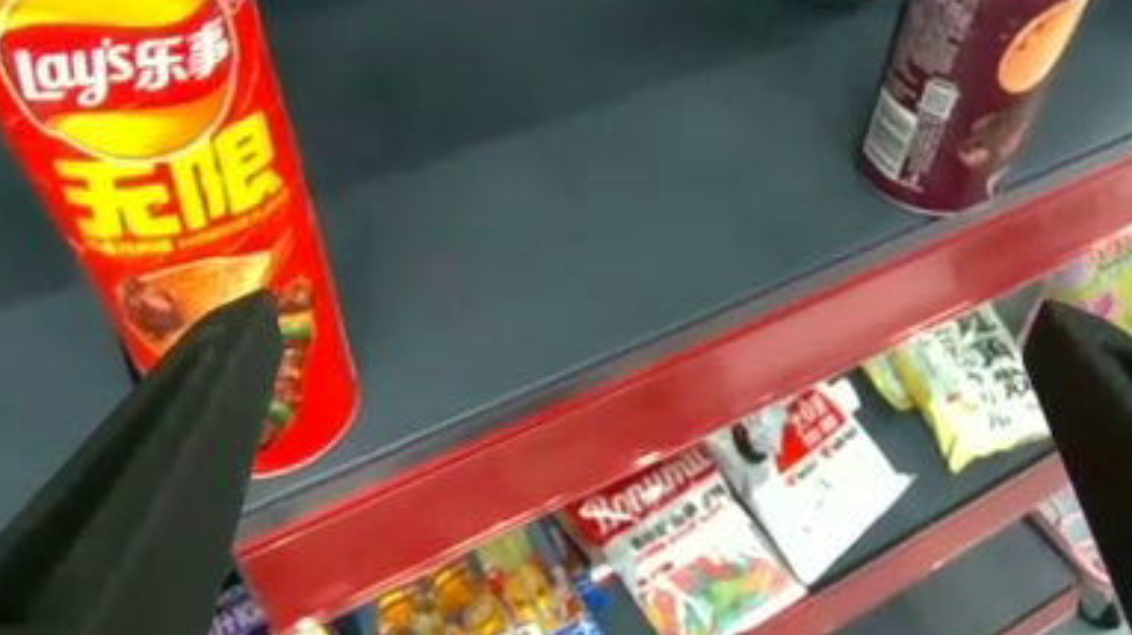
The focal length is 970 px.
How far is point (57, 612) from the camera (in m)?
0.078
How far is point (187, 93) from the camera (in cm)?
22.1
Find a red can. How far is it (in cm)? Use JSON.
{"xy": [164, 122], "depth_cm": 22.3}
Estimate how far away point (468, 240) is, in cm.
40.3
